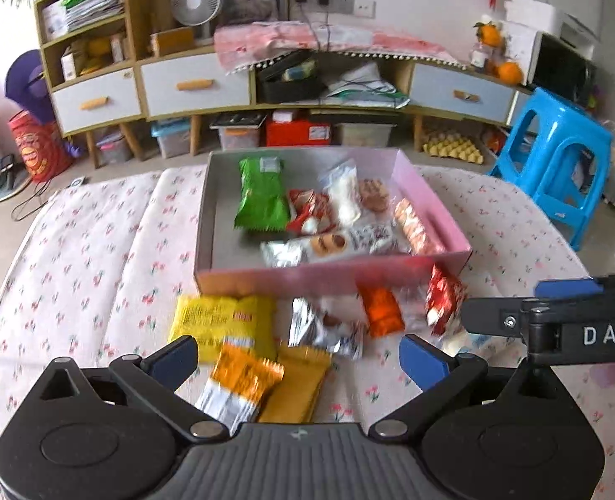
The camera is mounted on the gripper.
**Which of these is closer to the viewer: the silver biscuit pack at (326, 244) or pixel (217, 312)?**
pixel (217, 312)

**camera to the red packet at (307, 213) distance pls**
~30.8 cm

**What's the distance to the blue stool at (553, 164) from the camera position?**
~72.6 cm

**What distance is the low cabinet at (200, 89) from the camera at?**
~90.3 cm

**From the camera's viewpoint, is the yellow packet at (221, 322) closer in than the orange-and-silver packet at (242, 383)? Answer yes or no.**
no

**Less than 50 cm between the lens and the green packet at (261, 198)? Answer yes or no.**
yes

